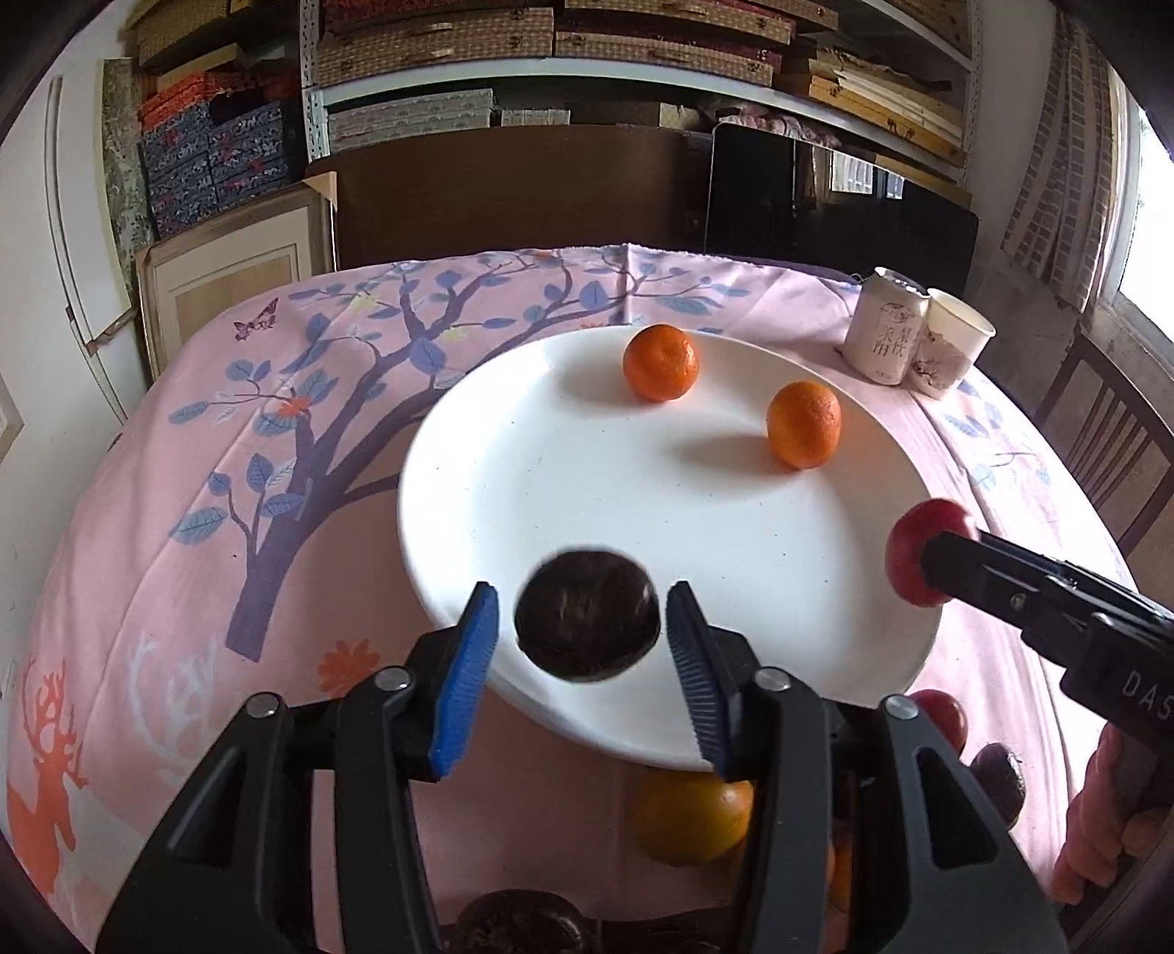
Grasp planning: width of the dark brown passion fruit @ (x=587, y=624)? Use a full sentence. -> Width-wise, the dark brown passion fruit @ (x=587, y=624) comes in at 3.8 centimeters.
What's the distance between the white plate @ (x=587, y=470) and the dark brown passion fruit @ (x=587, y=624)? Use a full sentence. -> Measured in 3D, the distance from the white plate @ (x=587, y=470) to the dark brown passion fruit @ (x=587, y=624) is 12.3 centimeters.
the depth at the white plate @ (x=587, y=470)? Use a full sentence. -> The estimated depth of the white plate @ (x=587, y=470) from the camera is 22.5 centimeters.
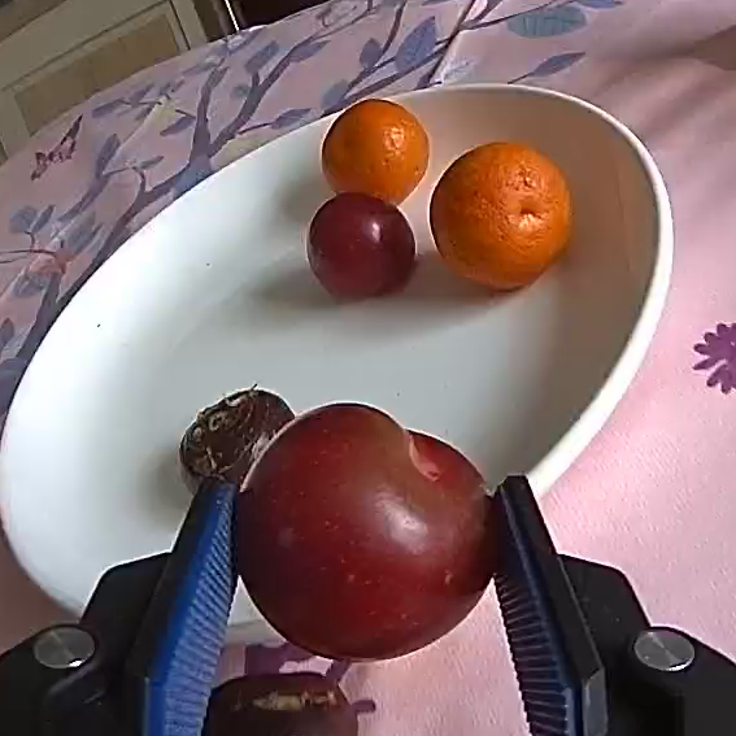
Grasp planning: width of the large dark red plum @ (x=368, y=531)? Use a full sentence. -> Width-wise, the large dark red plum @ (x=368, y=531) comes in at 3.8 centimeters.
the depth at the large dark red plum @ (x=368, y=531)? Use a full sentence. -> The estimated depth of the large dark red plum @ (x=368, y=531) from the camera is 10.6 centimeters.
